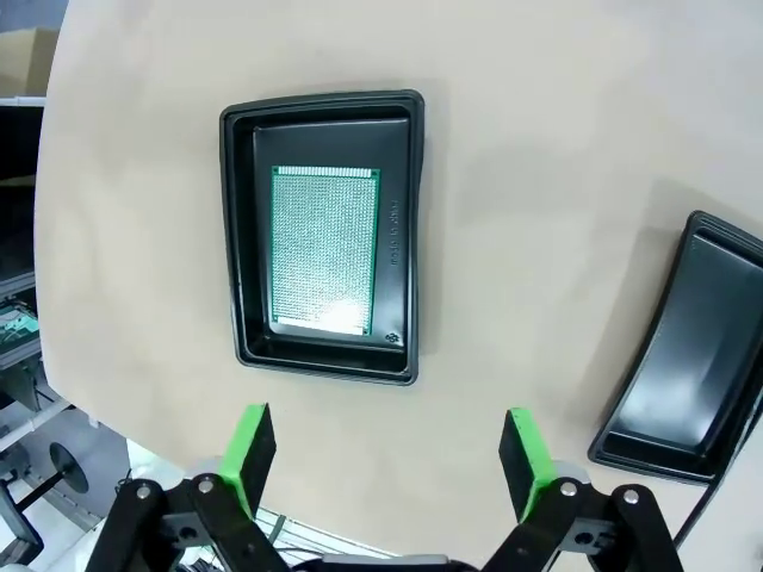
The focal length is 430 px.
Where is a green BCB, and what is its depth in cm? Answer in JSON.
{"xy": [324, 250], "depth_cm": 30.1}
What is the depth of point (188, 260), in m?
0.330
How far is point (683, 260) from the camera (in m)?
0.221
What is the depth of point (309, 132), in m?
0.279
